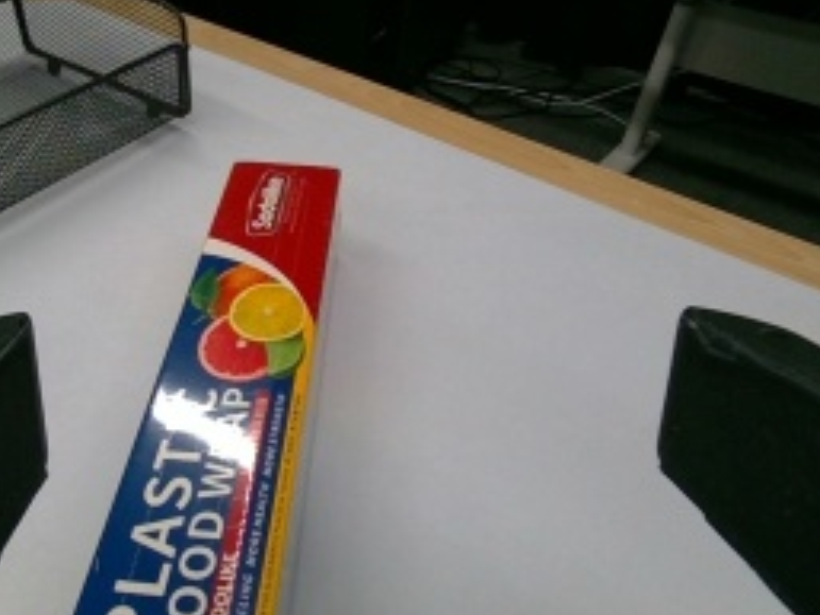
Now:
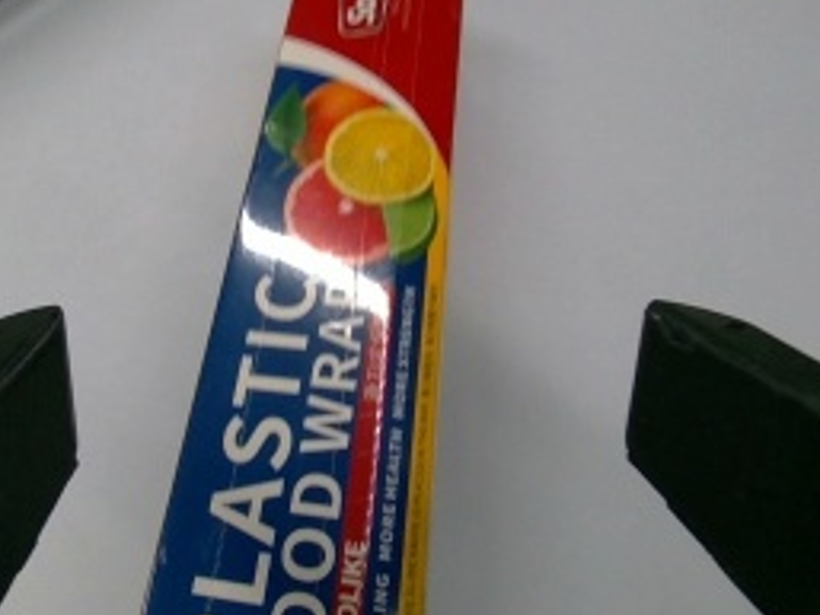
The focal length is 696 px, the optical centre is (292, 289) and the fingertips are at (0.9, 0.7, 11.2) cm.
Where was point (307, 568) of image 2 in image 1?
[196, 571]
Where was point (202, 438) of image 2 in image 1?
[130, 490]
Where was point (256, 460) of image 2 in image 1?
[166, 504]
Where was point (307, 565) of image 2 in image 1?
[196, 569]
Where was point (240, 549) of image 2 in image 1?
[150, 561]
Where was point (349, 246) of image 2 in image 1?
[241, 368]
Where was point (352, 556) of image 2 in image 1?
[227, 561]
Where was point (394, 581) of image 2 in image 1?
[256, 579]
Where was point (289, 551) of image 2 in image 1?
[184, 561]
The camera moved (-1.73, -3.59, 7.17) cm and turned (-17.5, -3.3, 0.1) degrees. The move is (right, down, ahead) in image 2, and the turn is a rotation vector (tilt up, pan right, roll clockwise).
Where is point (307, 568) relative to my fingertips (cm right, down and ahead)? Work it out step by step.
In image 1: (196, 571)
Lens distortion: small
Corrected for the turn = (196, 571) rotated by (17.5, 3.3, -0.1) degrees = (242, 344)
Shift in y = 344 - 568 = -224 px
Pixels from centre = 344 - 289 = 55 px
Depth = (focal length * move down - pixels from centre * move ahead) / shift = (696 * (-3.59) - 55 * 7.17) / (-224) = (-2498.64 - 394.35) / (-224) = -2892.99 / (-224) = 12.9 cm
Right of the camera = (x - centre x) * depth / focal length = (307 - 292) * 12.9 / 696 = 0.3 cm
Down from the camera = (y - centre y) * depth / focal length = (568 - 289) * 12.9 / 696 = 5.2 cm
Offset = (right, down, depth) - fingertips = (0.3, 5.2, 12.9) - (0.9, 0.7, 11.2) = (-0.6, 4.5, 1.7) cm
If I closed now, would that point be between the fingertips? no
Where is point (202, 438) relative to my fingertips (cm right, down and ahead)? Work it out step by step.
In image 1: (130, 490)
Lens distortion: small
Corrected for the turn = (130, 490) rotated by (17.5, 3.3, -0.1) degrees = (178, 271)
Shift in y = 271 - 438 = -167 px
Pixels from centre = 271 - 289 = -18 px
Depth = (focal length * move down - pixels from centre * move ahead) / shift = (696 * (-3.59) - (-18) * 7.17) / (-167) = (-2498.64 - (-129.06)) / (-167) = -2369.58 / (-167) = 14.2 cm
Right of the camera = (x - centre x) * depth / focal length = (202 - 292) * 14.2 / 696 = -1.8 cm
Down from the camera = (y - centre y) * depth / focal length = (438 - 289) * 14.2 / 696 = 3.0 cm
Offset = (right, down, depth) - fingertips = (-1.8, 3.0, 14.2) - (0.9, 0.7, 11.2) = (-2.7, 2.3, 3.0) cm
If I closed now, would that point be between the fingertips? no
